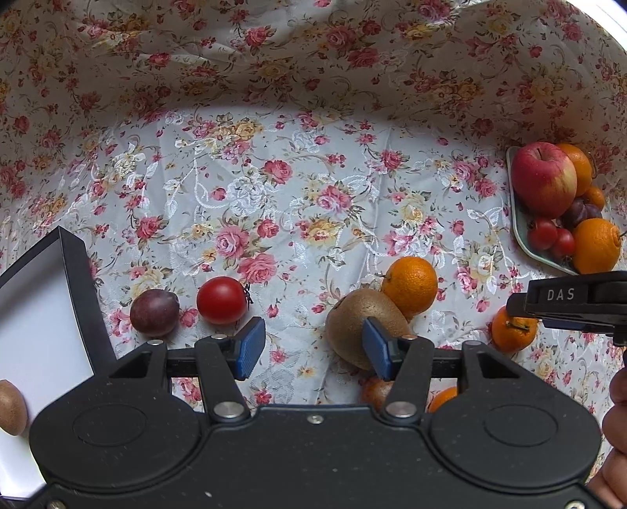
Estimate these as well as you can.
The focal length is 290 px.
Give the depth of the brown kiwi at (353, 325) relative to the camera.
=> 16.7 centimetres
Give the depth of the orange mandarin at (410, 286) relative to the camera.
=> 18.4 centimetres
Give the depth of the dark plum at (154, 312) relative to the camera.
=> 17.6 centimetres
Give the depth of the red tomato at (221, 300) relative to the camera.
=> 18.5 centimetres
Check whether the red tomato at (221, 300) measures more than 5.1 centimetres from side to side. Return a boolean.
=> false
